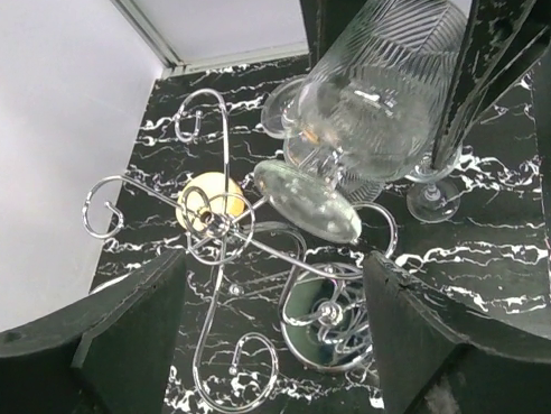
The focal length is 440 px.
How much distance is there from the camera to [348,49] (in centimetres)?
19.8

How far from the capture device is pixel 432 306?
0.10 metres

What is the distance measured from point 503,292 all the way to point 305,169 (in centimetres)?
43.7

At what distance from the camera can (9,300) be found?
634mm

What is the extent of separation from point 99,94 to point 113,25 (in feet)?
0.49

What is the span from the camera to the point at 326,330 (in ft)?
1.89

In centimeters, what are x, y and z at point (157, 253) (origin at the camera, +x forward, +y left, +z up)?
(74.8, 20.2, -7.8)

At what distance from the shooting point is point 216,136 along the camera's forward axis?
2.649 feet

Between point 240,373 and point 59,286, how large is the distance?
33.8 cm

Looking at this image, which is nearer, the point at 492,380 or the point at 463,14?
the point at 492,380

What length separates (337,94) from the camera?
0.20 metres

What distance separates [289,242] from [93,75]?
1.552ft

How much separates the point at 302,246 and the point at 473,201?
240 millimetres

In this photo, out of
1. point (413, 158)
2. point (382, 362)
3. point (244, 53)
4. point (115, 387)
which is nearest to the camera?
point (115, 387)

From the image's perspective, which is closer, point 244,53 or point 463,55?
point 463,55

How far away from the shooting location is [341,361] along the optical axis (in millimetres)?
557

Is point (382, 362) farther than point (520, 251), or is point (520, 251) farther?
point (520, 251)

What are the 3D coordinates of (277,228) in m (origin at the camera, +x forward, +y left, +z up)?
(0.649, -0.003, -0.031)

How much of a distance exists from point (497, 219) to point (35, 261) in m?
0.67

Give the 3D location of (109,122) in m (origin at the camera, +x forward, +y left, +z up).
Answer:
(0.823, 0.314, 0.159)

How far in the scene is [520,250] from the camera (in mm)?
537

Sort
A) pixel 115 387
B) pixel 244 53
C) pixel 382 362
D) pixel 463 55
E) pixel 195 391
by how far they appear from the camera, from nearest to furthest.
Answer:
pixel 115 387, pixel 382 362, pixel 463 55, pixel 195 391, pixel 244 53

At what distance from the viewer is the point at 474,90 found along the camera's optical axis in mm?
187
